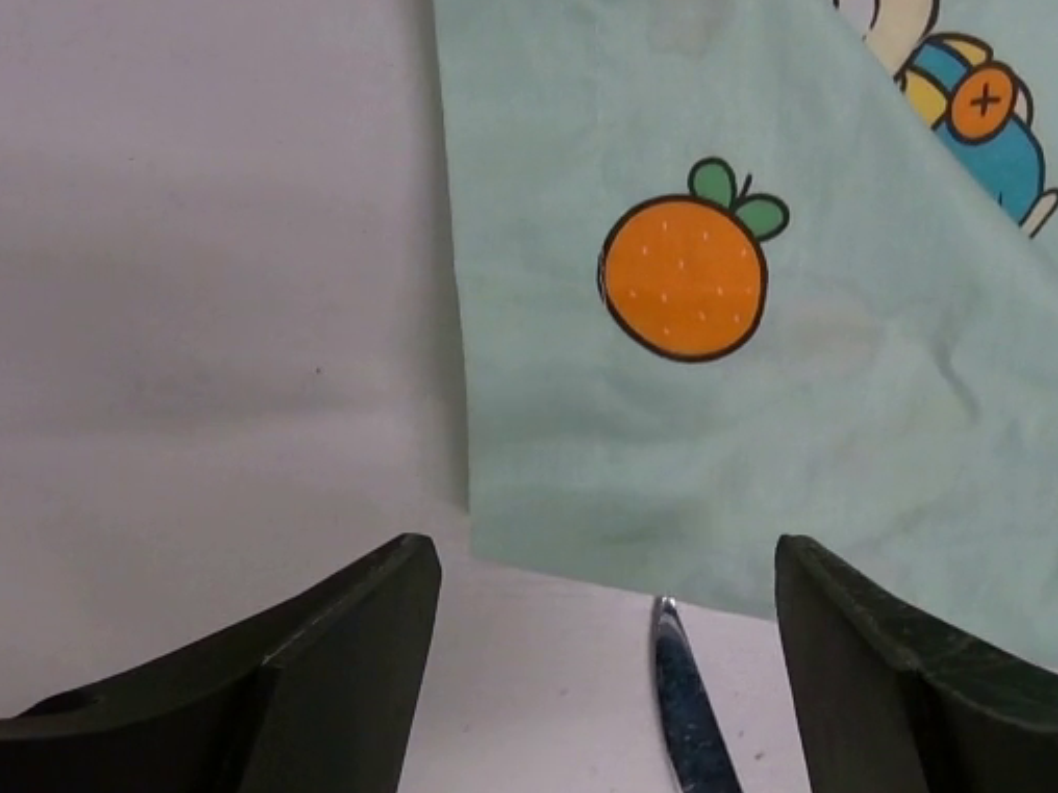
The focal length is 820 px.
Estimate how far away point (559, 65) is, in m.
0.158
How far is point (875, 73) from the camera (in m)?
0.170
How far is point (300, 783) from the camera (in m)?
0.091
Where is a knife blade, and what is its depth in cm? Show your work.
Position in the image: (700, 773)
Endpoints: (679, 792), (733, 772)
Size in pixels = √((733 - 679)² + (792 - 772)²) = 58 px
Physical size ≈ 1.7 cm
Distance from the camera = focal length · physical size / size in pixels = 820 · 1.7 / 58 = 24.0 cm
